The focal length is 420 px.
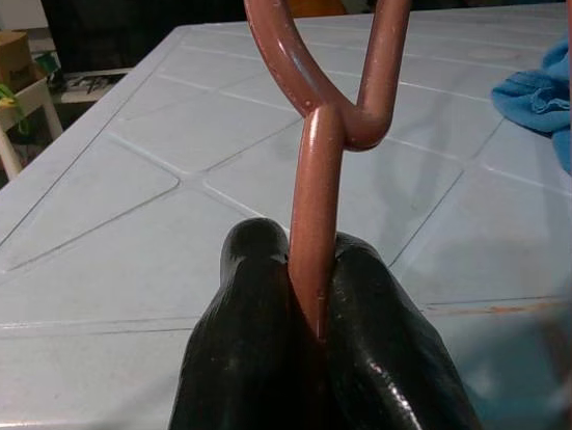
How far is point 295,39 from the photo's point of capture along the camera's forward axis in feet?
0.291

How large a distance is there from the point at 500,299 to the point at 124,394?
12.4 centimetres

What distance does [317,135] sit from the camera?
3.33 inches

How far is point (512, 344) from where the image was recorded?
13.0 cm

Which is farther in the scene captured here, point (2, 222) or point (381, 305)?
point (2, 222)

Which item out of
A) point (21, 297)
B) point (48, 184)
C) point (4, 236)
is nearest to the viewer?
point (21, 297)

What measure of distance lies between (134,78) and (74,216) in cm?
27.9

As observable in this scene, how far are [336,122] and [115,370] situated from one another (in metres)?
0.100

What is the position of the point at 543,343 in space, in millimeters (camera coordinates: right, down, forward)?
(78, 39, 130)

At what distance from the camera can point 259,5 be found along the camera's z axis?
0.281ft

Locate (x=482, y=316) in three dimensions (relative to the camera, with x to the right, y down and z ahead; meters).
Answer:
(0.064, 0.033, 0.138)

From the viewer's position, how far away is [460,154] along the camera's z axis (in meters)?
0.240

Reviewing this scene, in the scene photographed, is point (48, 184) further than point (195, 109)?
No

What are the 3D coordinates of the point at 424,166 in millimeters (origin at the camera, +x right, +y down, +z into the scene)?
(74, -26, 229)

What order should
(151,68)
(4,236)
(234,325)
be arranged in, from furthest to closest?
(151,68) → (4,236) → (234,325)

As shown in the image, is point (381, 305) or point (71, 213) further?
point (71, 213)

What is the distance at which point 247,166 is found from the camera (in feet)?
0.807

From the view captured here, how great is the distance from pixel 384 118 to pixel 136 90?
0.356 meters

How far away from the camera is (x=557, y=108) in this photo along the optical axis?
0.270m

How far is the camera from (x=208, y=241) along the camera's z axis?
184mm

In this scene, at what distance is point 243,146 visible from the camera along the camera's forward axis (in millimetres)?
269

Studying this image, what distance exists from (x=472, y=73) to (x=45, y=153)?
358 millimetres
